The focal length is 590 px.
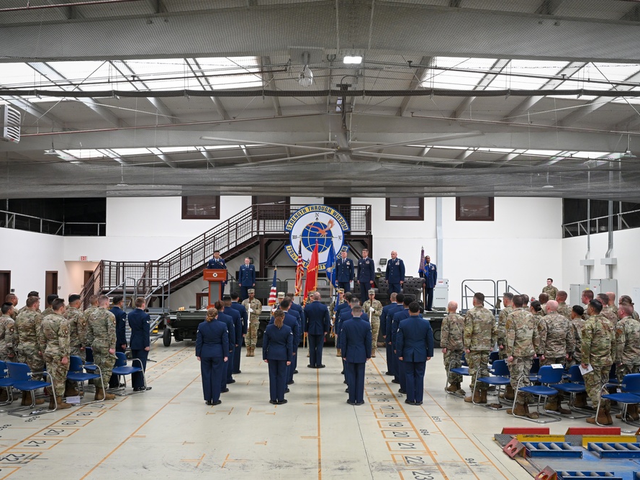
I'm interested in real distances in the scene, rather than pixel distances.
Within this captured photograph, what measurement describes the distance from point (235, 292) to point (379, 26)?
13612 mm

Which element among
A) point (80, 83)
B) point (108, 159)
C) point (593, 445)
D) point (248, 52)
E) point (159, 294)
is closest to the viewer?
point (593, 445)

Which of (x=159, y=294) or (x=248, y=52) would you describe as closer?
(x=248, y=52)

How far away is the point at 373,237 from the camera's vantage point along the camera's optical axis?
81.2 ft

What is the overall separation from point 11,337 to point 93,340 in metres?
1.35

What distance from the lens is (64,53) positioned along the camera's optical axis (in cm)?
845

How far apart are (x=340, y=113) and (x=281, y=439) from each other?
8.14 m

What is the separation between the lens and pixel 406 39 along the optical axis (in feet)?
26.9

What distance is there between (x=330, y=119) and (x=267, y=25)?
6.34 m

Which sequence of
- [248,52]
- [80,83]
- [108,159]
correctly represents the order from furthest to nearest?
[108,159]
[80,83]
[248,52]

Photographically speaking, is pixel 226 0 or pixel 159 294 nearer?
pixel 226 0

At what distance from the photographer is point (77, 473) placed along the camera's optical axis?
234 inches

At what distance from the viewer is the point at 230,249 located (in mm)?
23268

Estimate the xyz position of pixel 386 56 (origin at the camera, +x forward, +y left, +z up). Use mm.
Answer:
(11924, -1340, 3717)

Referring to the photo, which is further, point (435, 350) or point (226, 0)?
point (435, 350)

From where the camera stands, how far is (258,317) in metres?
15.4

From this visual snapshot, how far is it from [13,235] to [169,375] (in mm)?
11762

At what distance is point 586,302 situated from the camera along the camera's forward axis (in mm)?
9657

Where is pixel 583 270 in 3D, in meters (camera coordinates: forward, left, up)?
(23.03, -10.24, -1.18)

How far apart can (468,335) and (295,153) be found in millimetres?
12926

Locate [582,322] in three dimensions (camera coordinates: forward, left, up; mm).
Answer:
(9065, -4020, -1267)

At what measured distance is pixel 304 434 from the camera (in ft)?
25.1

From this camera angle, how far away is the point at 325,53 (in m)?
10.3
